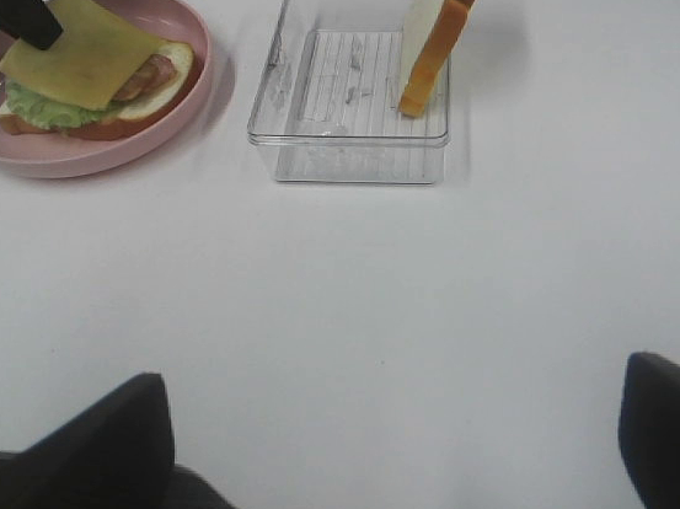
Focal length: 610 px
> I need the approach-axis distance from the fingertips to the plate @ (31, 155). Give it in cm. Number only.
34.9
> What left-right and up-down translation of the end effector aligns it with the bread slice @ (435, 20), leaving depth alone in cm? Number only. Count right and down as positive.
(3.9, -6.7)
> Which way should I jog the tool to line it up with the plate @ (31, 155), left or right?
left
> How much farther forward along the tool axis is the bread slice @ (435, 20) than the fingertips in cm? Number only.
31.3
